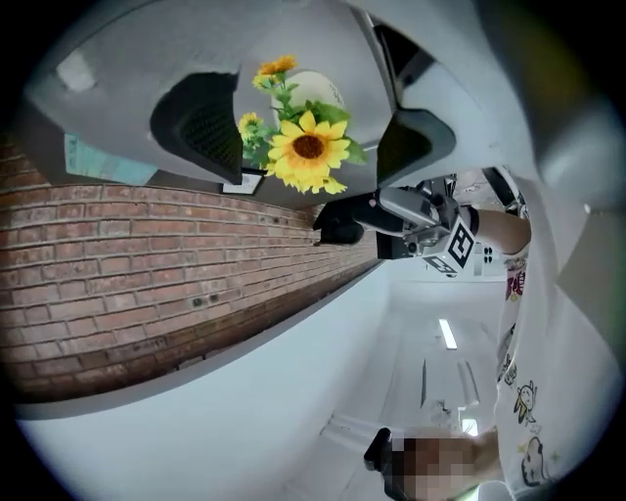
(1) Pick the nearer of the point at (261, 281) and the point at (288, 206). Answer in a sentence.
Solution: The point at (261, 281) is closer to the camera.
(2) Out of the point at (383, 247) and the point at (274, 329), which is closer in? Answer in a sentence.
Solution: That would be the point at (274, 329).
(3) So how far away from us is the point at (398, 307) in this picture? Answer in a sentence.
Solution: I'd say 3.572 m.
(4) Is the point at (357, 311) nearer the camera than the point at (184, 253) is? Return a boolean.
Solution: False
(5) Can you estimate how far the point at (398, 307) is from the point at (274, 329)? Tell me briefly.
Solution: Approximately 4.009 m.
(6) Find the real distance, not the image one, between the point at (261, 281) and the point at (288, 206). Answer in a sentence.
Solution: It comes to 0.468 m.
